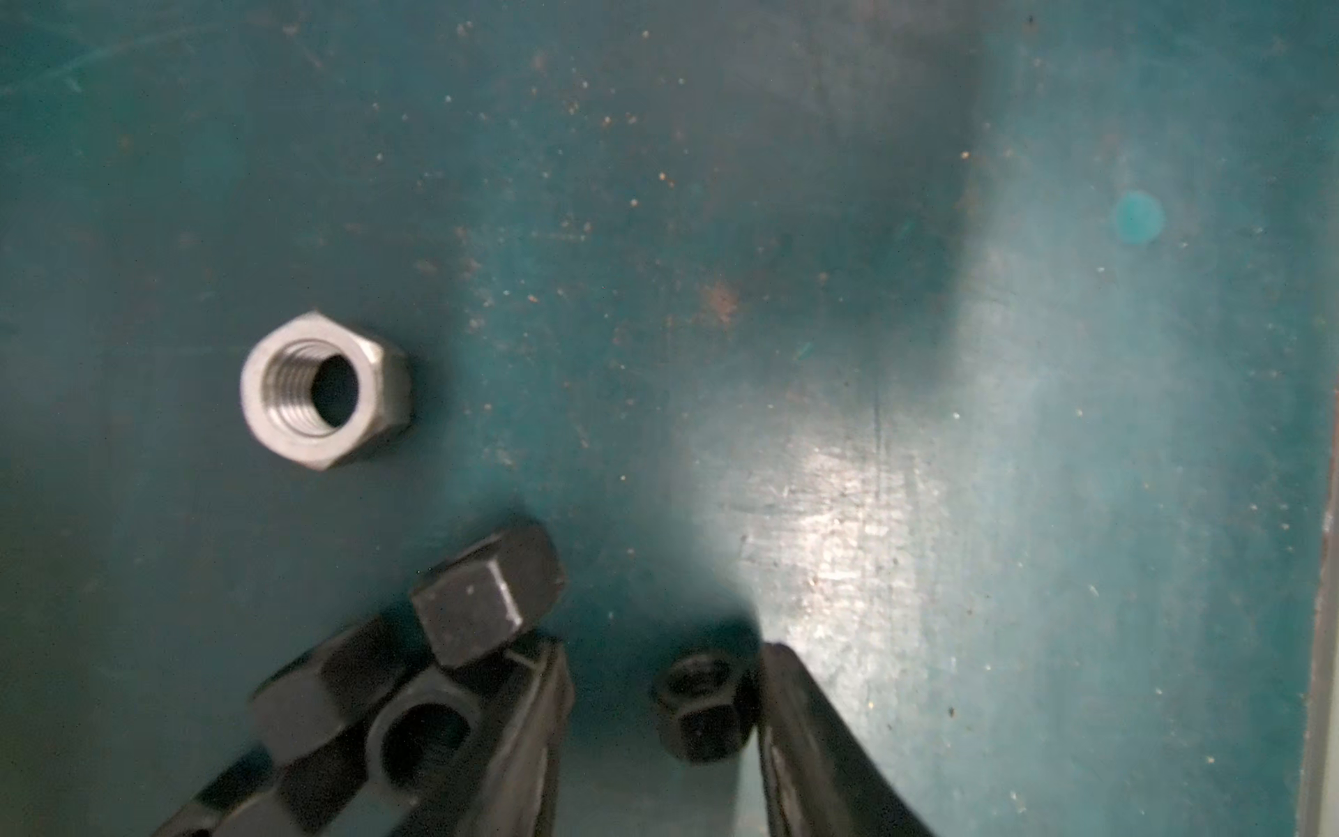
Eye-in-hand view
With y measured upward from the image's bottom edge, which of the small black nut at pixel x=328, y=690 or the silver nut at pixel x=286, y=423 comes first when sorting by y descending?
the silver nut

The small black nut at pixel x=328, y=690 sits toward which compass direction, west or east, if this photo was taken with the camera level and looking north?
west

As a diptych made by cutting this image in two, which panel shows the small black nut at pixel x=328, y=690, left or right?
left

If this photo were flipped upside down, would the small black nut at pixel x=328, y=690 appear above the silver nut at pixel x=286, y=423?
yes

